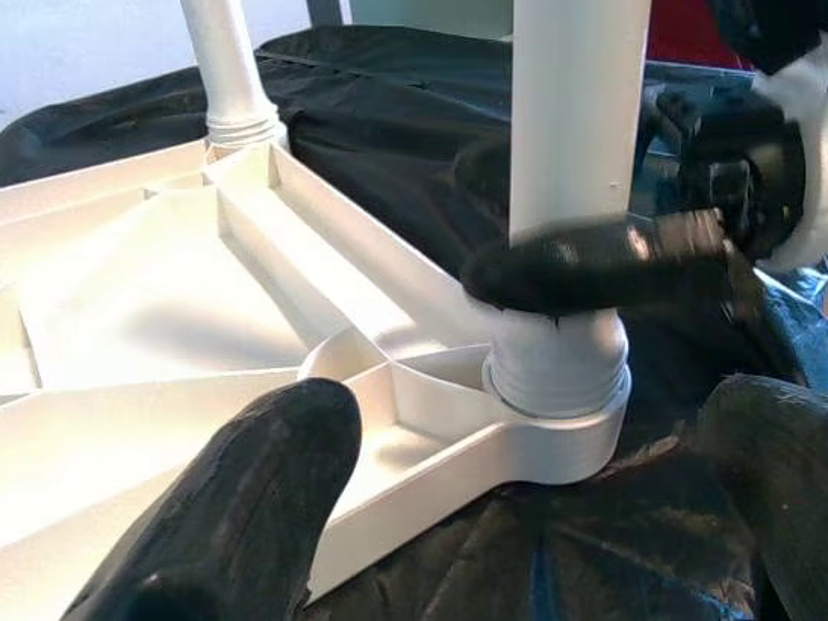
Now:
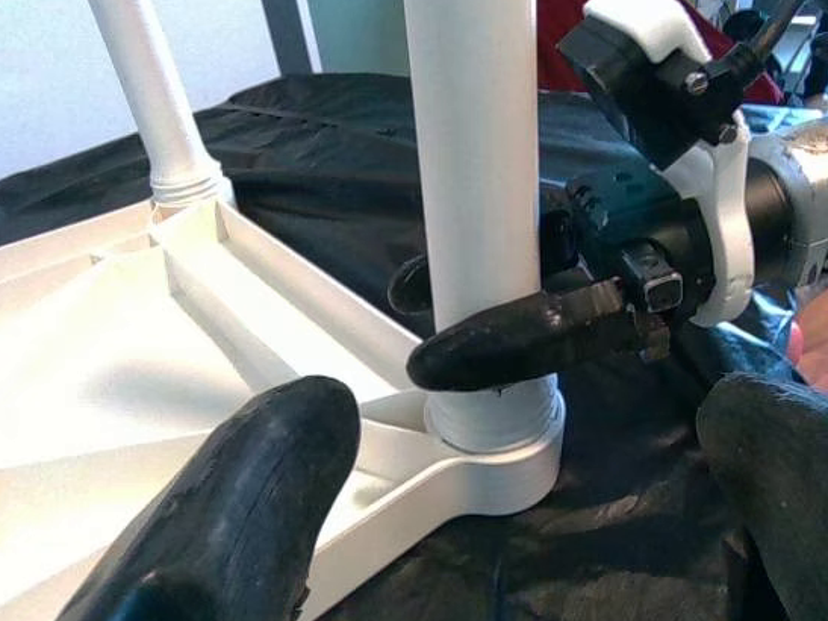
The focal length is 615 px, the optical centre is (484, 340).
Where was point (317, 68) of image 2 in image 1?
[347, 20]
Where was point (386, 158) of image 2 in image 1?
[419, 109]
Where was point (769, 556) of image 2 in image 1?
on the gripper
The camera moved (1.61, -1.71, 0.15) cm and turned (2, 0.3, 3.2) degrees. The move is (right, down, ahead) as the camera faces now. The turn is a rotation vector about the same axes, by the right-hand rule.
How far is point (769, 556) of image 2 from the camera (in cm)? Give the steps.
In image 1: it moves with the camera, so can't triangulate
Depth by eye ≈ 8.4 cm
